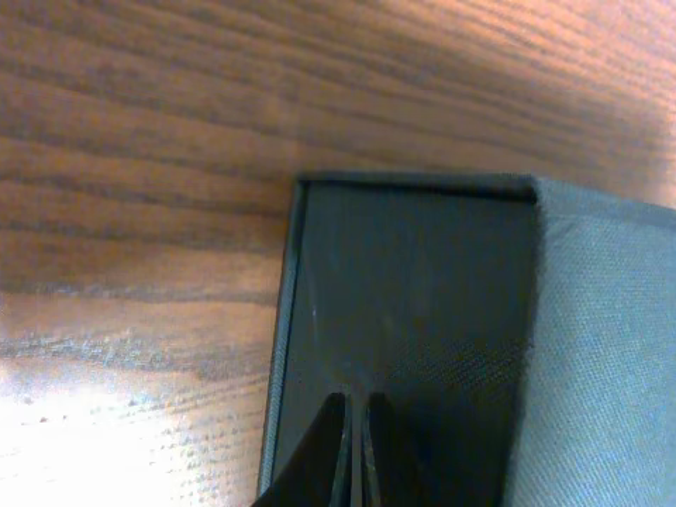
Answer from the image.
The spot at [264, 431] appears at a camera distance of 0.141 m.
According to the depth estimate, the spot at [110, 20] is 0.104 m from the camera.
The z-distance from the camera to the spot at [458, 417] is 0.076 m.
